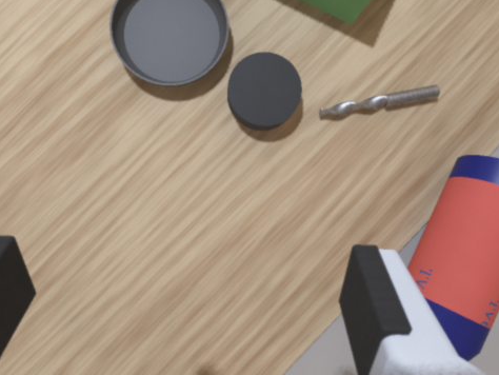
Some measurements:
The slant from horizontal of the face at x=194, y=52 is 0°.
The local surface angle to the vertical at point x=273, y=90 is 90°.
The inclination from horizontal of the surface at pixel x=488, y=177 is 43°.
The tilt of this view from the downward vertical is 4°.
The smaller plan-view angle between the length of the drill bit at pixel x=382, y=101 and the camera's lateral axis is 11°.
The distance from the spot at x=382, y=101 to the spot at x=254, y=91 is 0.09 metres.
